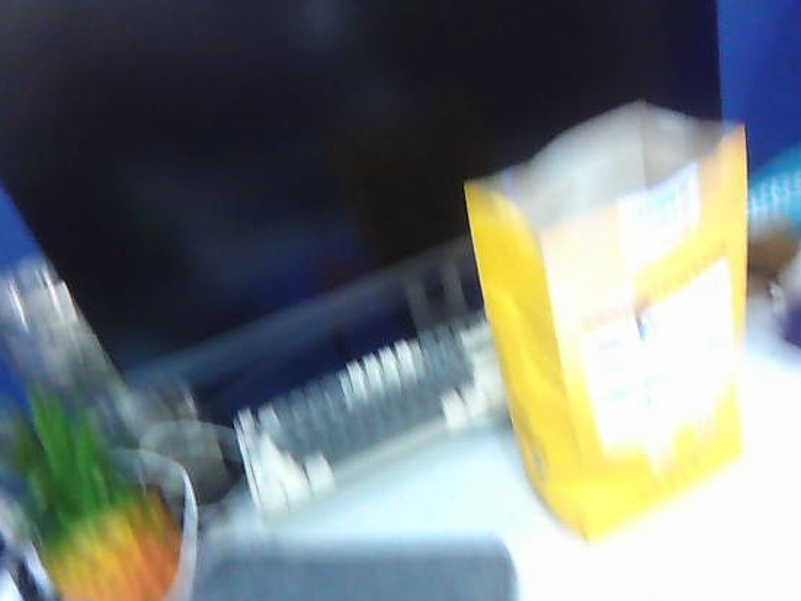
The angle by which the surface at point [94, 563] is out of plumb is 10°.
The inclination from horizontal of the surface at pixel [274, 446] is 10°.
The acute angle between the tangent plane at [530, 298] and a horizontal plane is 90°.
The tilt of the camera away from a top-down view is 65°.
